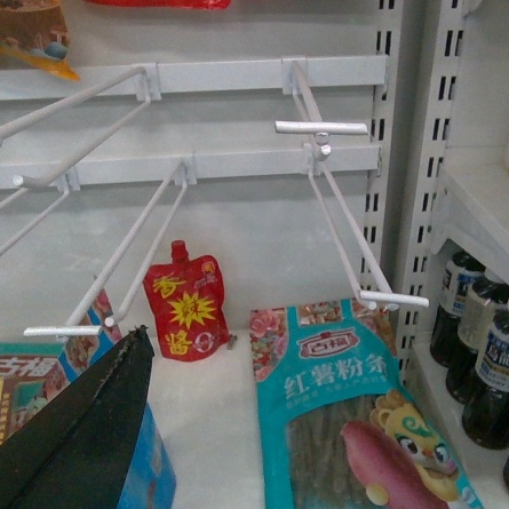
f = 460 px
The side-to-side move that centers the gripper on the teal noodle packet @ (348, 440) is 1.7 inches right.
To line the gripper up with the teal noodle packet @ (348, 440) in its own frame, it must move 12.9 inches down.
The remaining forward travel before the fingers are even with the teal noodle packet @ (348, 440) is 8.6 inches.
